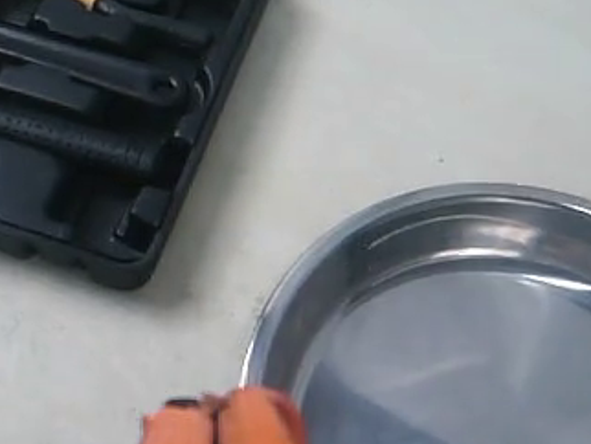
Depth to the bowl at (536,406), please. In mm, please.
414 millimeters.
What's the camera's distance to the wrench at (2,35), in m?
0.45 meters.
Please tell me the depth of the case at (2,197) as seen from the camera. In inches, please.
16 inches.
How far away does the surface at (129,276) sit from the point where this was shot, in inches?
16 inches.
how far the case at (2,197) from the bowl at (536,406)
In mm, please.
257 millimeters.
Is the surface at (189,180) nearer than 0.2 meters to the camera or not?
No.
